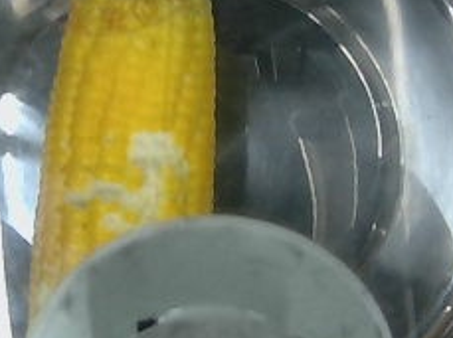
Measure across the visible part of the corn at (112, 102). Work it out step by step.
Real span ≈ 4.3 cm
Edges: (52, 96), (213, 114)
Span in pixels = √((213 - 52)² + (114 - 96)²) = 162 px
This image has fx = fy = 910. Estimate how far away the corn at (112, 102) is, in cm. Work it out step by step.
Depth = focal length × real span / span in pixels = 910 × 4.3 / 162 = 24.2 cm
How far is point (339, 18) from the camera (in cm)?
27.9
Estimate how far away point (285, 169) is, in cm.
29.5
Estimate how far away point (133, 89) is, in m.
0.232
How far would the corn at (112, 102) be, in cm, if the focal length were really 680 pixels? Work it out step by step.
Depth = focal length × real span / span in pixels = 680 × 4.3 / 162 = 18.0 cm
